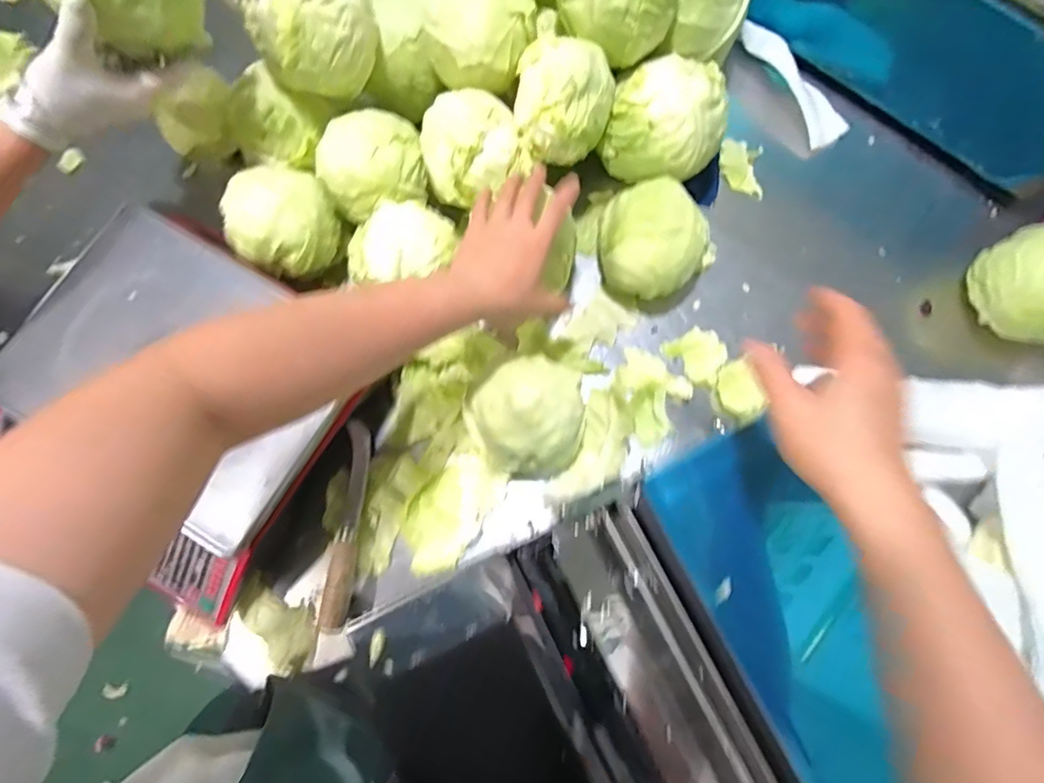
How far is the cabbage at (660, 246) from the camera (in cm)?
53.8
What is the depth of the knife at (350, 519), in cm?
51.7
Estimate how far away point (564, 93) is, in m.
0.461
